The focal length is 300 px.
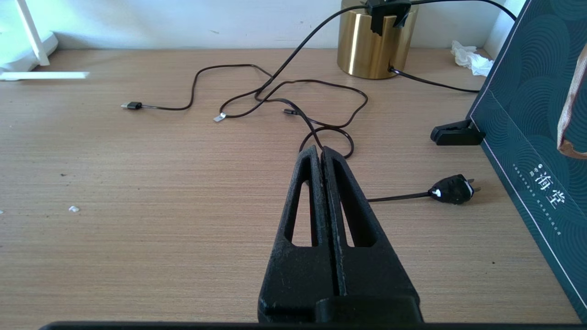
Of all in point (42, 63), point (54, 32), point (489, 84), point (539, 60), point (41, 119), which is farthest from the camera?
point (54, 32)

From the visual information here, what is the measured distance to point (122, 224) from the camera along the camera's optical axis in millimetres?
317

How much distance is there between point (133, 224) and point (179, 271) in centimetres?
8.1

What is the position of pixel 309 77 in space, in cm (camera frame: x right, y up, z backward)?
(2.5, 14.7, -50.9)

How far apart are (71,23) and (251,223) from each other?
1.800 ft

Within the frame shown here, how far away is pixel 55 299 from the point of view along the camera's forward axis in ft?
0.865

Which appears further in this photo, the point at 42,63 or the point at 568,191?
the point at 42,63

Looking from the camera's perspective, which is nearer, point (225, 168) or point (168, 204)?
point (168, 204)

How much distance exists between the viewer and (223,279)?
10.84 inches

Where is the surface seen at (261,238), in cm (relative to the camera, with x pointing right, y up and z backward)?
(-3.4, -7.7, -30.4)

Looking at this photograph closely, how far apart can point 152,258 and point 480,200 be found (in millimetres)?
358

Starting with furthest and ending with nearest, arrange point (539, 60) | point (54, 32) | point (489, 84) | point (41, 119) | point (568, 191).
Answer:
point (54, 32)
point (41, 119)
point (489, 84)
point (539, 60)
point (568, 191)

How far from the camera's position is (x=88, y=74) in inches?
18.94

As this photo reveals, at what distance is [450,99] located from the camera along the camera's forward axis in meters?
0.464

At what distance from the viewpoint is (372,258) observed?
0.249 ft

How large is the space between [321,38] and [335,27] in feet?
0.107

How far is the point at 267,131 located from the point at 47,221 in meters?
0.271

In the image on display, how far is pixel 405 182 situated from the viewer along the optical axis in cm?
35.4

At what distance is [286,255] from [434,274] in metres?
0.256

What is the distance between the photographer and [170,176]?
36.2 centimetres

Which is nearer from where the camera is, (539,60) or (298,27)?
(539,60)

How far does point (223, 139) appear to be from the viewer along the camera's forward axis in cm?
40.6

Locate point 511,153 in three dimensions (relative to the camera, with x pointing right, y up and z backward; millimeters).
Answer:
(249, 11, -340)
